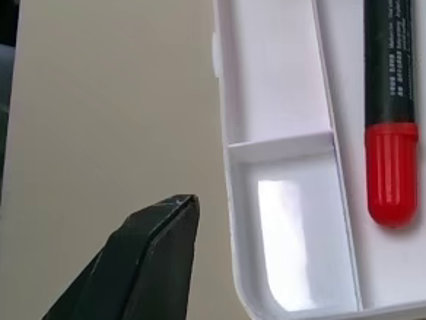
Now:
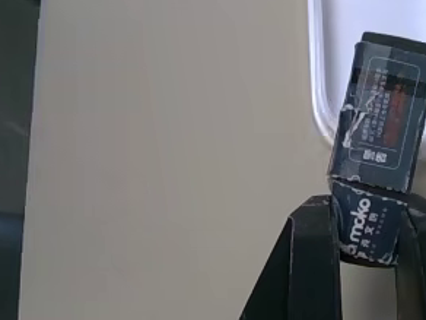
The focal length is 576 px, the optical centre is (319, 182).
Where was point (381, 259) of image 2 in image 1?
on the gripper
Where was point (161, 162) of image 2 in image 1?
out of view
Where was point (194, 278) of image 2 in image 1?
out of view
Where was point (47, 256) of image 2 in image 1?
out of view
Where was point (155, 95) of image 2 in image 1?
hidden
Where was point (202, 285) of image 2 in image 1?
out of view
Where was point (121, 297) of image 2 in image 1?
out of view
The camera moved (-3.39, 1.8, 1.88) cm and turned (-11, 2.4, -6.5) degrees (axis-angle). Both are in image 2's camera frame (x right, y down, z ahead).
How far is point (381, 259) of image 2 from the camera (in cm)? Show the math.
Match in image 1: it moves with the camera, so can't triangulate
Depth ≈ 10.8 cm
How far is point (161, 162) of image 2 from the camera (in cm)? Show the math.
Match in image 1: out of view, so can't triangulate
Depth ≈ 16.9 cm
